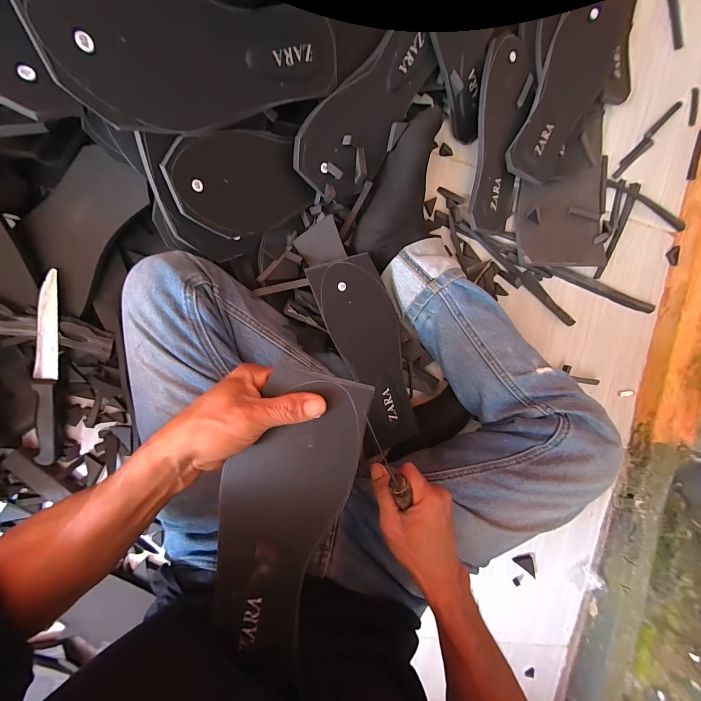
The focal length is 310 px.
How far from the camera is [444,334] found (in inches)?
16.48

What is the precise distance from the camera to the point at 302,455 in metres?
0.249

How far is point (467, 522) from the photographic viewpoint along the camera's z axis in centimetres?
35.9

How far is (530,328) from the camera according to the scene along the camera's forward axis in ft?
1.713

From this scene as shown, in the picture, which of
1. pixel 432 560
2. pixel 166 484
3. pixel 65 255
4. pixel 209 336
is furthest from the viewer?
pixel 65 255

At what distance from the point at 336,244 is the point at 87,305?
12.83 inches

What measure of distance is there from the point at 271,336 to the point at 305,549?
22.5 centimetres

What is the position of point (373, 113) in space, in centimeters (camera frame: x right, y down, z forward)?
(2.9, -29.9, 38.8)

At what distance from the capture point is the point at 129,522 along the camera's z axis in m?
0.233

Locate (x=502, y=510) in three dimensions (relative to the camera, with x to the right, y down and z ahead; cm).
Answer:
(17.8, 18.7, 36.1)

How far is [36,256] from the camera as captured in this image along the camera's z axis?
361 mm

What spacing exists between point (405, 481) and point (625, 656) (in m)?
0.651

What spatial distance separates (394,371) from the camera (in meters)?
0.432

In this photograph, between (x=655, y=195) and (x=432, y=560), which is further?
(x=655, y=195)

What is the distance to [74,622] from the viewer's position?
0.458 metres

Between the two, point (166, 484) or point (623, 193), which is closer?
point (166, 484)

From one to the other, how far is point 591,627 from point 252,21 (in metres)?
1.022

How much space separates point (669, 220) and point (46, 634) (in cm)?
117.7

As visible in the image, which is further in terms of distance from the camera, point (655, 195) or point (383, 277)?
point (655, 195)

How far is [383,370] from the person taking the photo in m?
0.428

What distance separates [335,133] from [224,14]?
0.466 ft

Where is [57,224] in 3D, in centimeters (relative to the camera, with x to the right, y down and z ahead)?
(-33.2, -14.3, 35.0)

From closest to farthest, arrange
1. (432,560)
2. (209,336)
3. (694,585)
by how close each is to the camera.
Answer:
(432,560) < (209,336) < (694,585)
